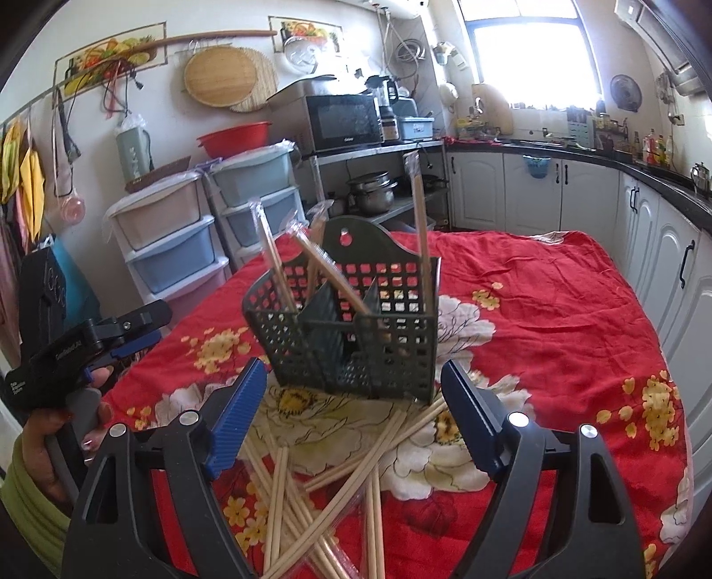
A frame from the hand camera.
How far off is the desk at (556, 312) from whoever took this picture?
around 28.4cm
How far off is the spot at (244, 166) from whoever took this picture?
around 79.7cm
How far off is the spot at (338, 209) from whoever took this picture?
around 138.7cm
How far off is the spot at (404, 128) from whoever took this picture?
around 139.5cm
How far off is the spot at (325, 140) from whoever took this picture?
around 99.8cm
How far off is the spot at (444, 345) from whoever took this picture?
around 29.6cm
